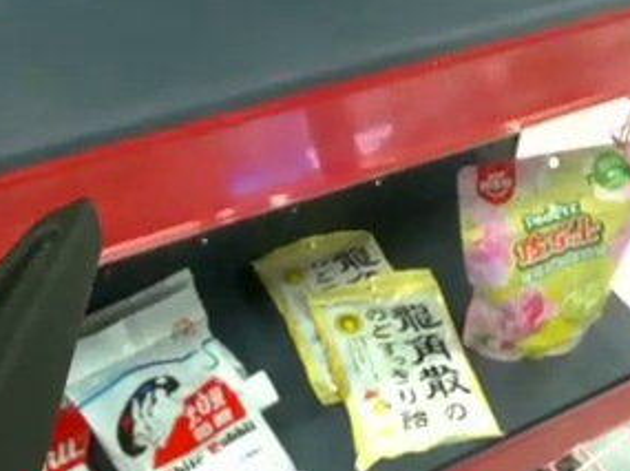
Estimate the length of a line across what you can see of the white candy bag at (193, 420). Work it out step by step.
Actual span ≈ 14.4 cm
Edges: (113, 461), (269, 383)
Span in the image = √((269 - 113)² + (461 - 383)²) = 174 px
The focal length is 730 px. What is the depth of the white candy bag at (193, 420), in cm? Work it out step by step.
Distance from the camera = focal length × actual span / span in the image = 730 × 14.4 / 174 = 60.4 cm
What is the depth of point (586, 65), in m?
0.329
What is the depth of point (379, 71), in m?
0.294
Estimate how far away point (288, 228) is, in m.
0.761
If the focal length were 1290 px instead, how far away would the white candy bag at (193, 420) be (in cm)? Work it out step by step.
Distance from the camera = focal length × actual span / span in the image = 1290 × 14.4 / 174 = 106.8 cm
